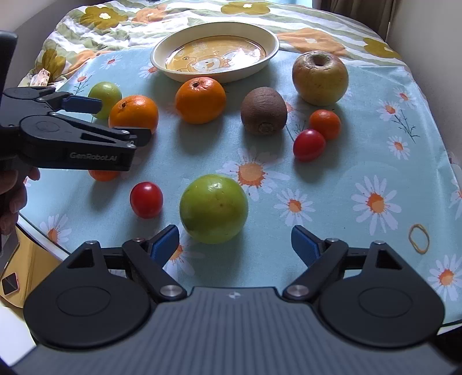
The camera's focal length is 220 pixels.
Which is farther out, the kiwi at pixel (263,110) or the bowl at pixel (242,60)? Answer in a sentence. Measured from the camera, the farther of the kiwi at pixel (263,110) and the bowl at pixel (242,60) is the bowl.
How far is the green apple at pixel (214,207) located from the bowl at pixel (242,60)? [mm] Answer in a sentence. The distance from the green apple at pixel (214,207) to the bowl at pixel (242,60) is 252 millimeters.
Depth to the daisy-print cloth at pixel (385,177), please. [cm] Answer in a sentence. The daisy-print cloth at pixel (385,177) appears at a camera distance of 19.7 centimeters.
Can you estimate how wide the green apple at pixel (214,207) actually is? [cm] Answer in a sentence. The span of the green apple at pixel (214,207) from edge to edge is 5.0 centimeters.
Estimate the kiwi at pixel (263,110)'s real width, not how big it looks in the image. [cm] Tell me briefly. The kiwi at pixel (263,110) has a width of 4.8 centimeters.
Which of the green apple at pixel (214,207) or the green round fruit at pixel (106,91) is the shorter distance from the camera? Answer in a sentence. Looking at the green apple at pixel (214,207) and the green round fruit at pixel (106,91), what sits nearer the lens is the green apple.
